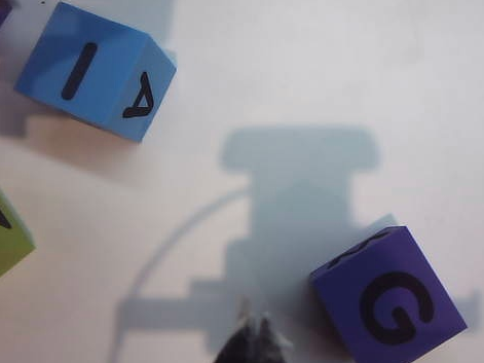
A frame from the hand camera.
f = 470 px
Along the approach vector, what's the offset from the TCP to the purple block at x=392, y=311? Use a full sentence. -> Along where the gripper points, the separation between its tips and the purple block at x=392, y=311 is 7.7 cm.
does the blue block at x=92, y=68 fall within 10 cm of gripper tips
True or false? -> false
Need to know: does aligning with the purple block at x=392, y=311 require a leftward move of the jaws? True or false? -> false
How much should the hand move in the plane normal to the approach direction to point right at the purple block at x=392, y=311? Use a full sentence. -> In the end effector's frame, pointing the fingers straight at the purple block at x=392, y=311 calls for a shift of 4.8 cm to the right and 8.9 cm down.
